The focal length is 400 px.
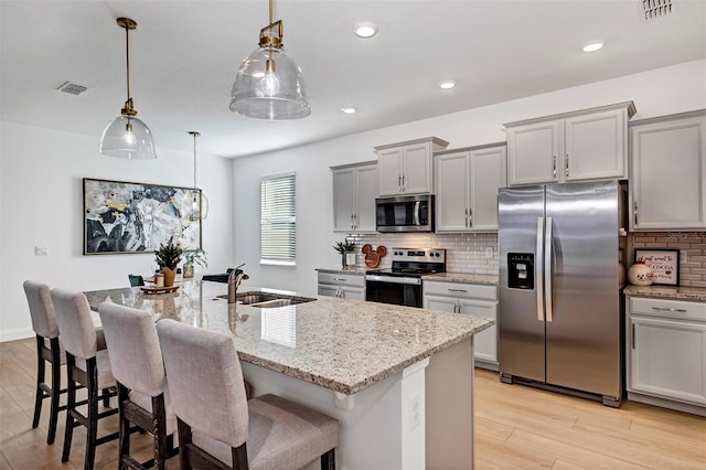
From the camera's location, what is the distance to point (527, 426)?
2832 millimetres

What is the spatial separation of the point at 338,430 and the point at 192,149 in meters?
6.06

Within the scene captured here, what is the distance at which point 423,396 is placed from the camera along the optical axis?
1.50m

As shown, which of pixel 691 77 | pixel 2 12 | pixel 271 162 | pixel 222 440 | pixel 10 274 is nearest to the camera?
pixel 222 440

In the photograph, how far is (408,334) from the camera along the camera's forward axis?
1706mm

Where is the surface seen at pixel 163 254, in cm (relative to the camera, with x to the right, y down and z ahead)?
(-152, 15, 323)

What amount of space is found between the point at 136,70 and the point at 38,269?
11.1 feet

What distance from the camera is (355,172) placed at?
17.1 feet

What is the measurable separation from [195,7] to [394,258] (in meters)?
3.42

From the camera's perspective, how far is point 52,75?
11.6ft

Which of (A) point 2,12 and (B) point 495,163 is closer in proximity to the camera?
(A) point 2,12

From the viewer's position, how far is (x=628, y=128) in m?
3.21

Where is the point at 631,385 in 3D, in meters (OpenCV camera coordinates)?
(2.17, 1.17, 3.13)

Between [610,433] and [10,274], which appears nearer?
[610,433]

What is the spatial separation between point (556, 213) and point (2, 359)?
227 inches

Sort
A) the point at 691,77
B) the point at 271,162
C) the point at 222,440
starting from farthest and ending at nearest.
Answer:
the point at 271,162
the point at 691,77
the point at 222,440

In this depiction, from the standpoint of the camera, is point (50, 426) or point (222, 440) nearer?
point (222, 440)

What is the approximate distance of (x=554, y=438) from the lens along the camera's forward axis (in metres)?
2.66

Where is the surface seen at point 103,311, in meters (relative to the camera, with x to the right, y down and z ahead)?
(-1.09, 0.33, 1.75)

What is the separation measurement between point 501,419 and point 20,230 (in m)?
5.84

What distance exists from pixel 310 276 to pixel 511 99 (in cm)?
363

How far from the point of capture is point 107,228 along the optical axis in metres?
5.75

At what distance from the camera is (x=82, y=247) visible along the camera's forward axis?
5.55 meters
